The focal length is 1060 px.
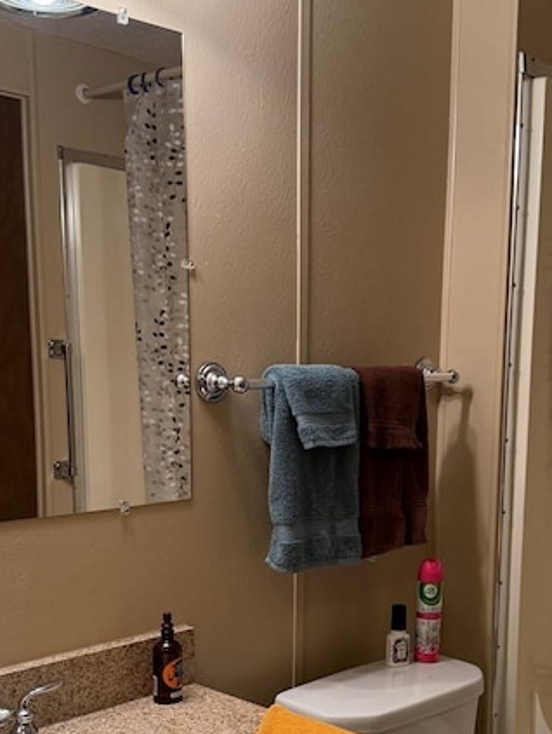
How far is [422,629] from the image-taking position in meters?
2.17

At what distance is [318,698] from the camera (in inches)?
75.0

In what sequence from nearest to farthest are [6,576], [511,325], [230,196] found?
[6,576] < [230,196] < [511,325]

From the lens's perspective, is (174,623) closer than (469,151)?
Yes

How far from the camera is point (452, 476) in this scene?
2.37 metres

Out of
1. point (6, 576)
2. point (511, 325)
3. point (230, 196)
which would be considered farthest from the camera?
point (511, 325)

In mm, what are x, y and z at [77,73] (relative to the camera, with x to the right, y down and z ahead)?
(-301, -442, 1729)

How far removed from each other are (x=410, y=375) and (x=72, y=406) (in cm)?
70

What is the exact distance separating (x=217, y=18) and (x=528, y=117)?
0.73 metres

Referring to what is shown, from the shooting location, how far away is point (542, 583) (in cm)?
239

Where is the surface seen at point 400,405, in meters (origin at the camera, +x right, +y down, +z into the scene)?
(0.24, 0.07, 2.06)

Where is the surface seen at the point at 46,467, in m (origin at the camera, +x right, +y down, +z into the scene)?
(-0.36, 0.16, 1.68)

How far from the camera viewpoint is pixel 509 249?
90.5 inches

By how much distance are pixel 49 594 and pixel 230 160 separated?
819 mm

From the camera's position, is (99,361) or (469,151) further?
(469,151)

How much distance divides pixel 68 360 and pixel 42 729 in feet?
1.90

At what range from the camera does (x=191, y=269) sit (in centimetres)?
190

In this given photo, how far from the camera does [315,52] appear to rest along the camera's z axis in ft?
6.92

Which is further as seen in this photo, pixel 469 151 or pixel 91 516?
pixel 469 151

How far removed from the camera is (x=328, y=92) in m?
2.14

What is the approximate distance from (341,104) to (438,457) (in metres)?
0.79

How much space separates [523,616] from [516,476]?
319mm

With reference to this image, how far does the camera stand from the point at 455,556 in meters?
2.36
